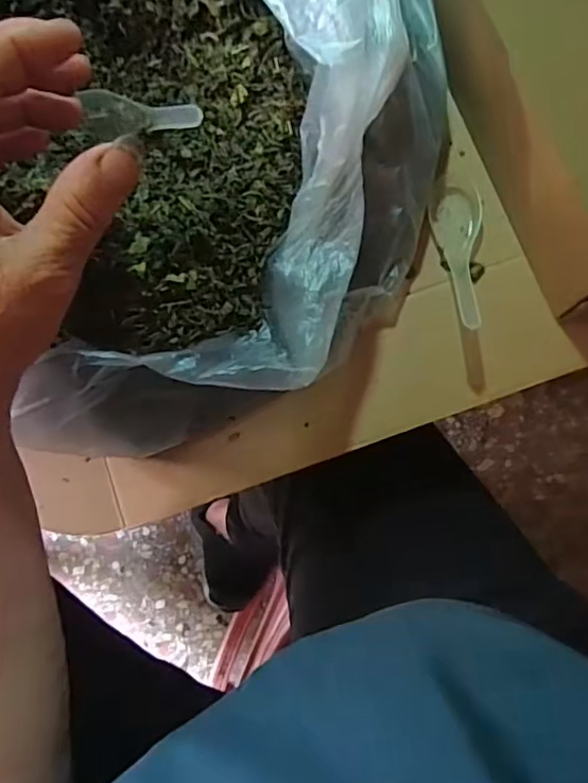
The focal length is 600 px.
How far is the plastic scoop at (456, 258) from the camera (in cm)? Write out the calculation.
Edges: (465, 190), (464, 326)
True size ≈ 8.4 cm
Size in pixels = √((465 − 464)² + (326 − 190)²) = 136 px
Depth = focal length × true size ÷ size in pixels = 600 × 8.4 ÷ 136 = 37.1 cm
